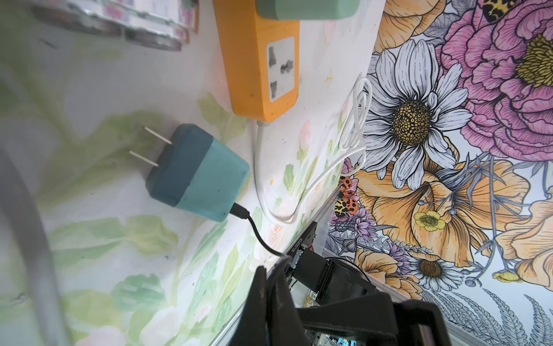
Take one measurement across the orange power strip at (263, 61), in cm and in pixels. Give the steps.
Physical size ~ 5.5 cm
Endpoints: (223, 61), (299, 61)
Size in pixels = 299 - 223 = 76 px
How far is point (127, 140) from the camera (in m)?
0.10
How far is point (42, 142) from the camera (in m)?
0.07
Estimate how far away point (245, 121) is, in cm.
16.4
